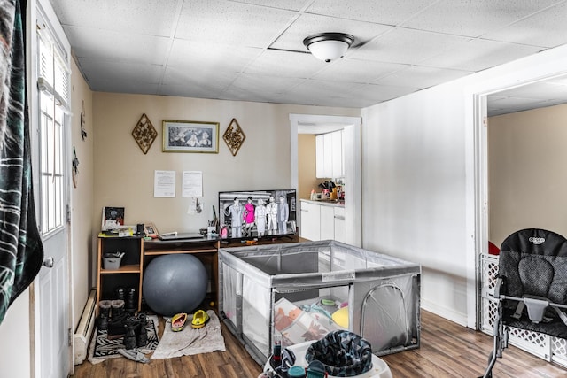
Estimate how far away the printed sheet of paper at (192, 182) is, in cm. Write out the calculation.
Edges: (192, 170), (192, 197)
Actual span ≈ 30.0 cm
Span in the image = 197 − 170 = 27 px
Focal length ≈ 420 px
Distance from the camera = focal length × actual span / span in the image = 420 × 30.0 / 27 = 466.7 cm
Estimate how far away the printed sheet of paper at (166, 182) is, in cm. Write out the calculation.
Edges: (164, 170), (164, 197)
Actual span ≈ 30.1 cm
Span in the image = 197 − 170 = 27 px
Distance from the camera = focal length × actual span / span in the image = 420 × 30.1 / 27 = 468.2 cm
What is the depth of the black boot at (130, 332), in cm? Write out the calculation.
Edges: (130, 317), (130, 349)
Actual span ≈ 25.8 cm
Span in the image = 349 − 317 = 32 px
Distance from the camera = focal length × actual span / span in the image = 420 × 25.8 / 32 = 338.6 cm
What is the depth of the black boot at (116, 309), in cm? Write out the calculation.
Edges: (117, 299), (117, 319)
Actual span ≈ 18.9 cm
Span in the image = 319 − 299 = 20 px
Distance from the camera = focal length × actual span / span in the image = 420 × 18.9 / 20 = 396.9 cm
